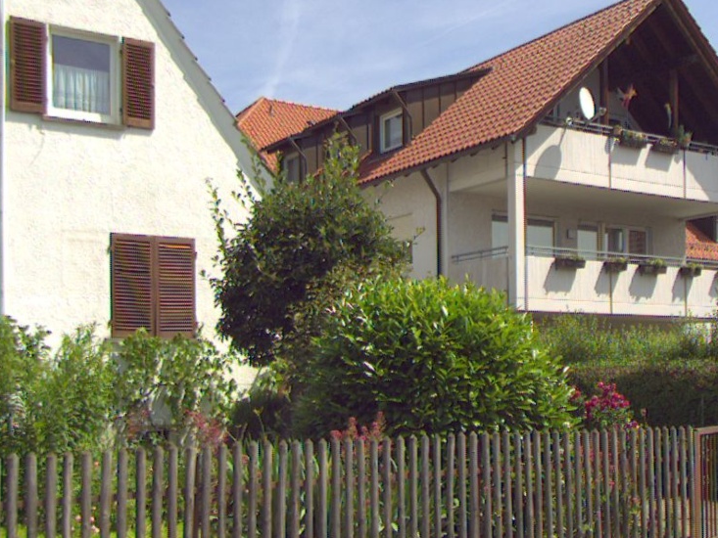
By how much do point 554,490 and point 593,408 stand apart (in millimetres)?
5344

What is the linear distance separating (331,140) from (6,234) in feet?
15.0

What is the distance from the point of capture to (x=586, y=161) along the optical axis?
21.5 metres

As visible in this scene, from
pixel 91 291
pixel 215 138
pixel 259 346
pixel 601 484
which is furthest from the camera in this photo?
pixel 215 138

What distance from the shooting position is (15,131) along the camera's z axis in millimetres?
13048

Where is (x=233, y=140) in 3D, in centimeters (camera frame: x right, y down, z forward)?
(-188, -185, 1477)

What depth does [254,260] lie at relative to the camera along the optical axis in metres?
11.2

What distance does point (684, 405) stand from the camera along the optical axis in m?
13.1

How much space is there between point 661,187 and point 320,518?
1788 cm

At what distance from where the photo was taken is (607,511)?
7.46m

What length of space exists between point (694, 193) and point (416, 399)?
17.7 metres

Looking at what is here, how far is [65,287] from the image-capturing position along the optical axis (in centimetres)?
1322

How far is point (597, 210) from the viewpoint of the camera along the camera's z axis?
81.2 ft

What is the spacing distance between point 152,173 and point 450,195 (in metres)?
9.62

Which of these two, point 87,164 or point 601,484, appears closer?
point 601,484

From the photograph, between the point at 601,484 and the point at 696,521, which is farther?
the point at 696,521

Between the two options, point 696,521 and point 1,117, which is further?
point 1,117

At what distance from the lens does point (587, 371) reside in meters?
14.6

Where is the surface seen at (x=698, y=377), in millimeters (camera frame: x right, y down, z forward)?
(4567, 1400, 12845)

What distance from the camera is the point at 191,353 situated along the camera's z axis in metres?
14.0

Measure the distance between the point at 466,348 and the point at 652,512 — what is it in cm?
198

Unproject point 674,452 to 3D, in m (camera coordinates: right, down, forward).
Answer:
(2.62, 1.47, 7.89)

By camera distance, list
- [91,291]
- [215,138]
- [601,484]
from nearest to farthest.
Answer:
[601,484] < [91,291] < [215,138]
